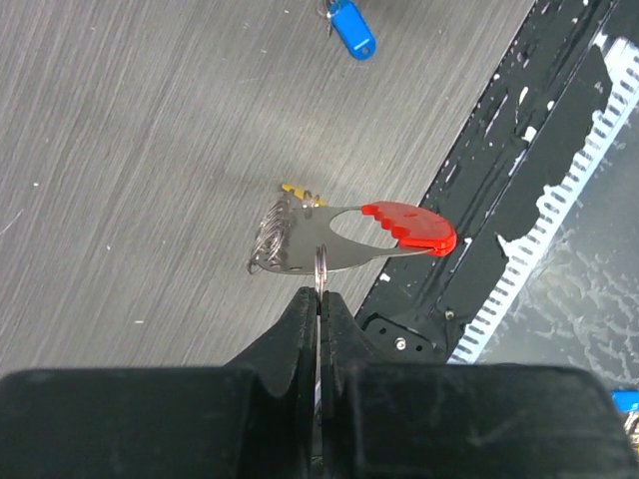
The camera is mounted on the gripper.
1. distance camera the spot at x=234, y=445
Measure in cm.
3.5 cm or so.
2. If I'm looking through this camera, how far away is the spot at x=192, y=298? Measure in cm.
37.5 cm.
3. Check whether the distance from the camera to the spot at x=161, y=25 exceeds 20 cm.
Yes
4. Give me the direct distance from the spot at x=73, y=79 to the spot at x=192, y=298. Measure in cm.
~19.6 cm
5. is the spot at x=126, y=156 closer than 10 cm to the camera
No
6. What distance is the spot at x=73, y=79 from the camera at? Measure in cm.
The depth is 33.0 cm.
